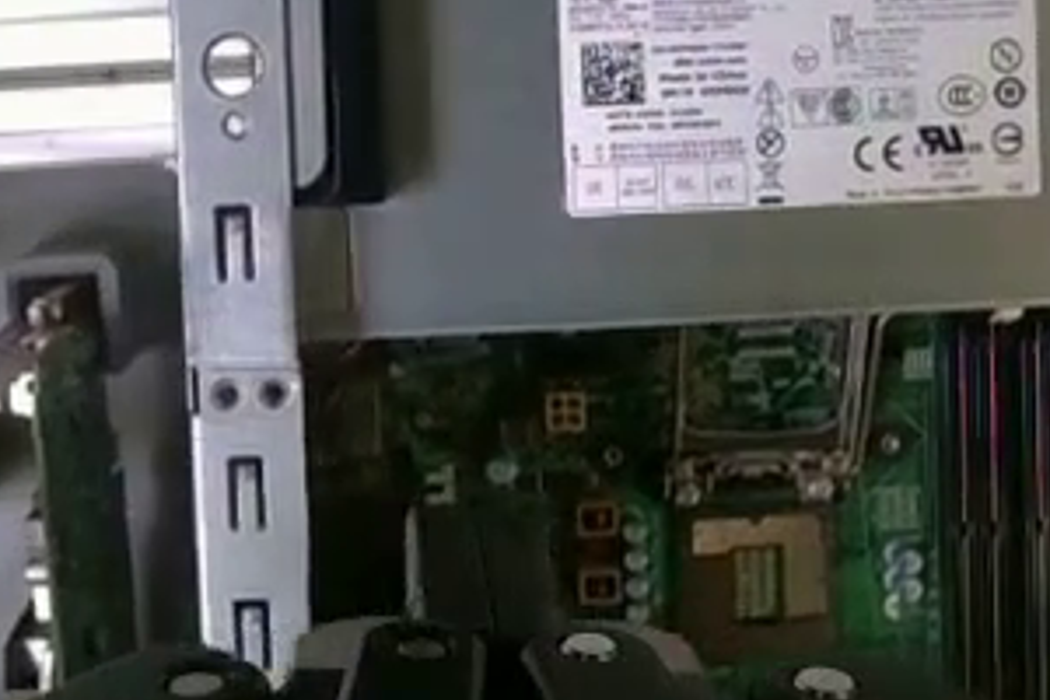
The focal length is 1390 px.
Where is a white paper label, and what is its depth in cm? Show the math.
Position in the image: (775, 71)
Endpoints: (560, 84), (1032, 65)
Apparent size = √((1032 − 560)² + (84 − 65)²) = 472 px
Actual size ≈ 7.7 cm
Depth = focal length × actual size ÷ apparent size = 1390 × 7.7 ÷ 472 = 22.7 cm
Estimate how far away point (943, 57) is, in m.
0.223
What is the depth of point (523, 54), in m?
0.222
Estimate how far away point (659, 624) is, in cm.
36.9
